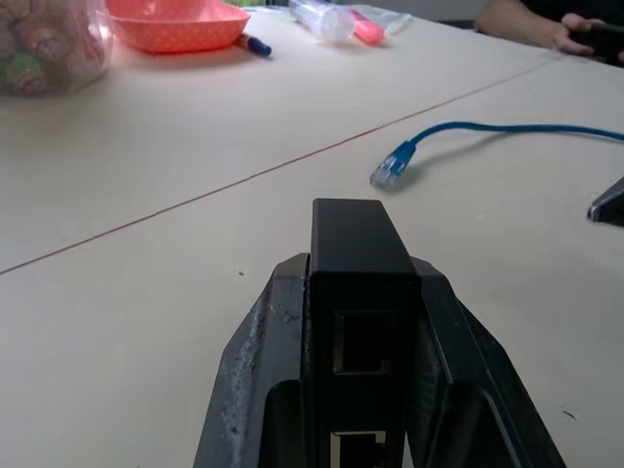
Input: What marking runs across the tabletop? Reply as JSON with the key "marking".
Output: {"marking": "a thin red line"}
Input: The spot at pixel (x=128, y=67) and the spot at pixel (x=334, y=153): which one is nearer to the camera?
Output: The spot at pixel (x=334, y=153).
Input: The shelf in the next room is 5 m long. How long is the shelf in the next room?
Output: The shelf in the next room is 5 m long.
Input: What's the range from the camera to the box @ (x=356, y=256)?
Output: ~2.9 inches.
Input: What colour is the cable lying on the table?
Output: The cable is blue.
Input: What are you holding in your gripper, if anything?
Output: I'm holding a black, box-shaped object with square openings in the side facing the camera.
